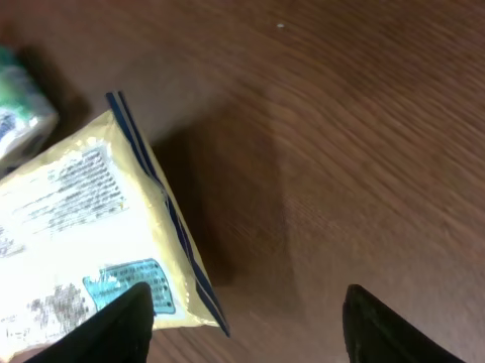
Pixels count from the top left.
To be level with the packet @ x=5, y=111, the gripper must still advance 14 centimetres.
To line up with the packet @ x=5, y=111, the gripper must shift left.
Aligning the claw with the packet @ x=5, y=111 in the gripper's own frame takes 16 centimetres left and 2 centimetres up.
